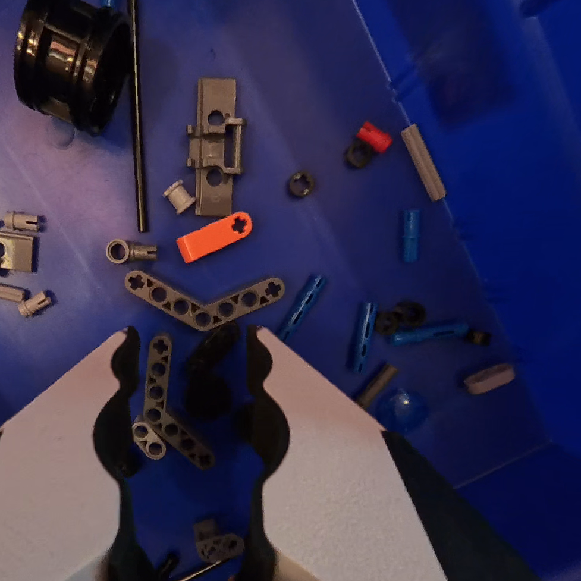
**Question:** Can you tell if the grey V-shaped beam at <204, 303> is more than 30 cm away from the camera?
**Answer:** No.

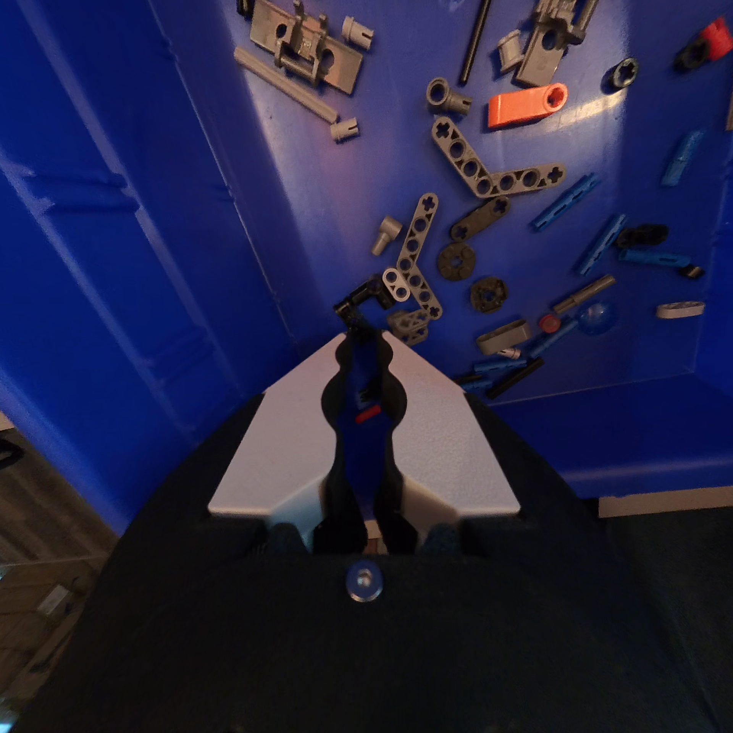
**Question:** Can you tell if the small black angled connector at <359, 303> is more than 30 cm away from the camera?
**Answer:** No.

